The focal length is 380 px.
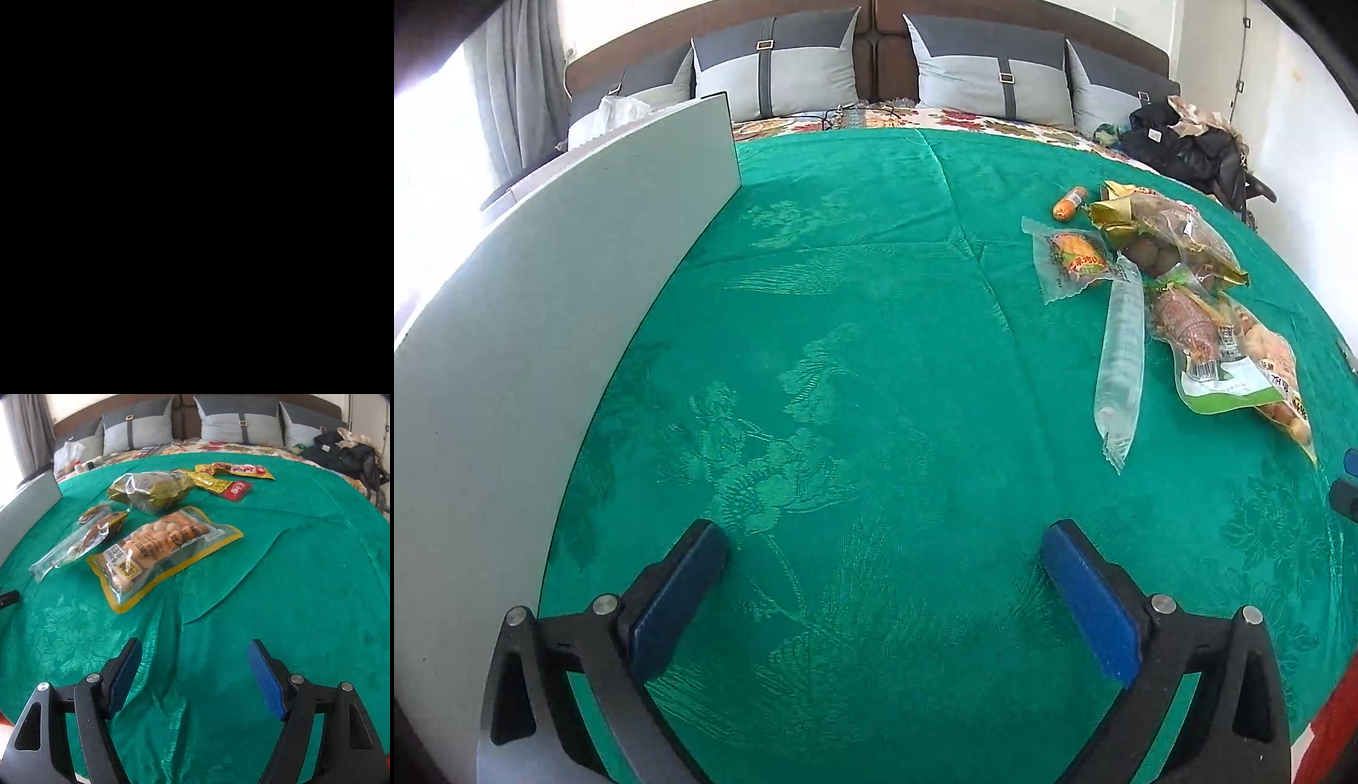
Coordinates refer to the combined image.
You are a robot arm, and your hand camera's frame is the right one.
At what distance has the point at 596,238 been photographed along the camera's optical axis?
133 millimetres

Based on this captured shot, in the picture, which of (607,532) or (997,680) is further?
(607,532)

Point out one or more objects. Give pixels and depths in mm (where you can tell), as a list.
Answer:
- big grey board [541,314]
- long clear packet [1120,356]
- small orange sausage [1069,202]: 252 mm

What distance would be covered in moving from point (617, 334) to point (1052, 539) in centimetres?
21.1

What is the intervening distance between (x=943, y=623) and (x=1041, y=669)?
0.04 meters

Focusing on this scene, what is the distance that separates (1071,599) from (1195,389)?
117 mm

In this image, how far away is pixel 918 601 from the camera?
0.320 feet

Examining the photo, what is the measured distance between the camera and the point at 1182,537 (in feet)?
0.33

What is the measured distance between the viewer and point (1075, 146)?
2.544 ft

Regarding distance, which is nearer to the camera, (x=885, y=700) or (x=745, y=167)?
(x=885, y=700)

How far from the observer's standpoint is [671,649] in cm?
6.4

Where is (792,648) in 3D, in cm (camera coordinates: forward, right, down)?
(8.9, -2.5, 7.4)

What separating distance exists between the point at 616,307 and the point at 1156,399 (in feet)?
0.89

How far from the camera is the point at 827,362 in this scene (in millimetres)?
157

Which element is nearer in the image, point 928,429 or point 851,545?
point 851,545

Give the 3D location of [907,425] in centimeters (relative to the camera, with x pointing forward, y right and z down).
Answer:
(13.7, 1.1, 1.2)

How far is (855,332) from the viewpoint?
0.17m

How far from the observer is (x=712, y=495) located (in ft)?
0.39
